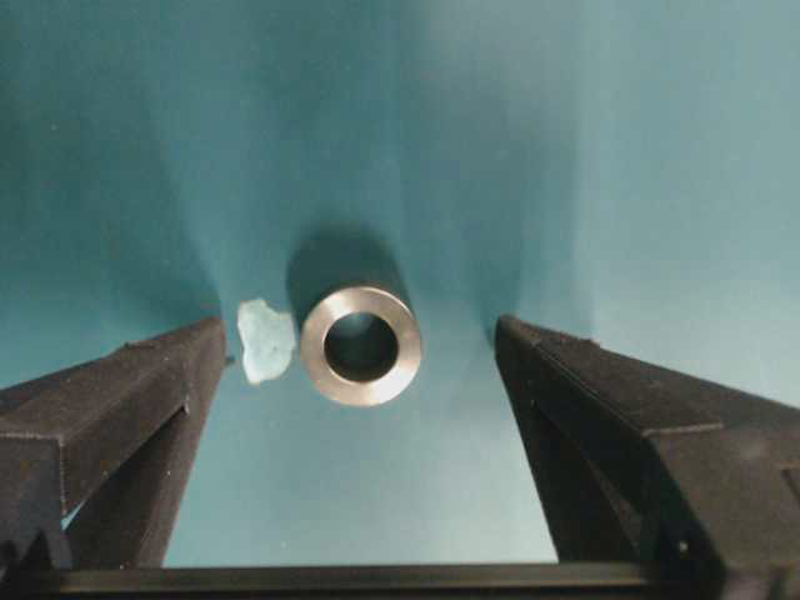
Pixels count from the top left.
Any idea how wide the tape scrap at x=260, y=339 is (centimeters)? I'd say 1 cm.
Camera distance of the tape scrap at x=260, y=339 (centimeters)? Its depth is about 15 cm.
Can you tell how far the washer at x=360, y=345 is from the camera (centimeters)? Roughly 15 cm.
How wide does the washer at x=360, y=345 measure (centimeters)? I'd put it at 2 cm.
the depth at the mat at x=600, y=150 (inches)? It's 6 in away.
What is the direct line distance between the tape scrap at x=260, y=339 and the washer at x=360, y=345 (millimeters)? 19 mm
